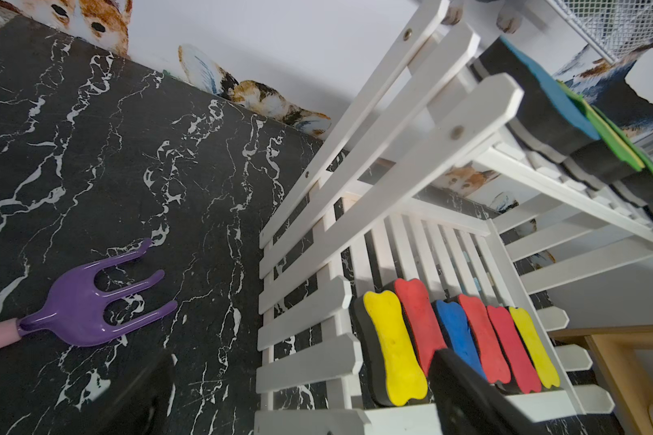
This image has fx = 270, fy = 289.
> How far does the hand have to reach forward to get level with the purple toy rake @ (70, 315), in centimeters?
roughly 11 centimeters
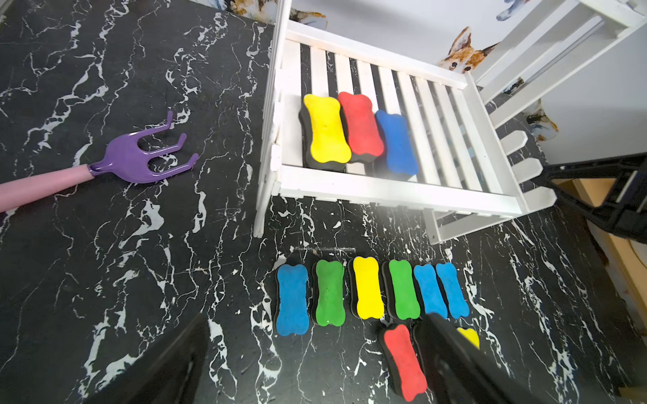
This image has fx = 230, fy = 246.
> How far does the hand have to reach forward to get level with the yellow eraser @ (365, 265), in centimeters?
roughly 17 centimeters
